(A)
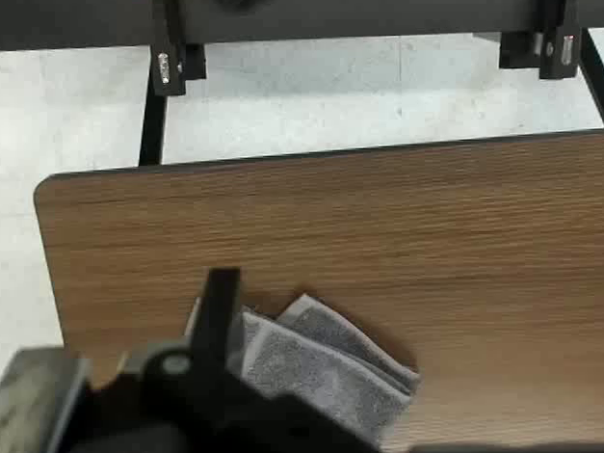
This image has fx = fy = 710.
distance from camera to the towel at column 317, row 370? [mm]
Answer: 587 millimeters
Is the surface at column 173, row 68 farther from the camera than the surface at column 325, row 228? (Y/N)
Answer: N
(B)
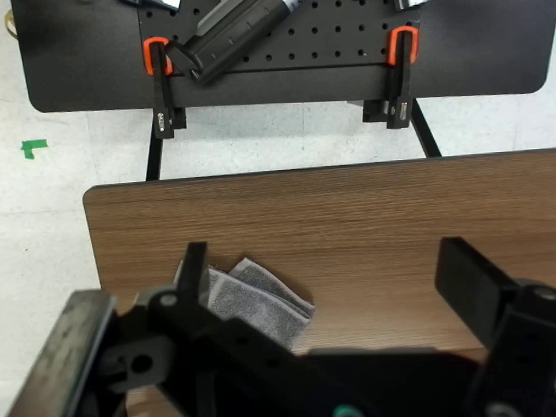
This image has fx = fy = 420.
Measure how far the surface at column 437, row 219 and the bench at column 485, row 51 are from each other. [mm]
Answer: 208 millimeters
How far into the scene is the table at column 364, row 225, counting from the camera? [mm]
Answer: 566 millimeters
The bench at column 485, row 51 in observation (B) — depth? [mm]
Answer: 506 millimeters
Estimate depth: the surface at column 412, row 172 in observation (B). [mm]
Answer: 547 millimeters
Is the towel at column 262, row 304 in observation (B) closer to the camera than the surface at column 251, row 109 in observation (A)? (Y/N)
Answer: Y
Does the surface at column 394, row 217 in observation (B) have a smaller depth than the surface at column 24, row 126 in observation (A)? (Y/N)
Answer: Y
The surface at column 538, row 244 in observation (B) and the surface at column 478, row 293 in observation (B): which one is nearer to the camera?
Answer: the surface at column 478, row 293 in observation (B)
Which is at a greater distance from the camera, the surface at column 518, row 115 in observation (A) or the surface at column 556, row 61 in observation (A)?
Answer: the surface at column 518, row 115 in observation (A)
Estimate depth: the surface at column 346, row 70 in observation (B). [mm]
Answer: 502 millimeters
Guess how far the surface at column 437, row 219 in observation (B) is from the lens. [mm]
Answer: 569 millimeters
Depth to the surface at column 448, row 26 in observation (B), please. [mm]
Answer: 495 millimeters
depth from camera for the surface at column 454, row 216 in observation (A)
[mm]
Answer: 550 millimeters
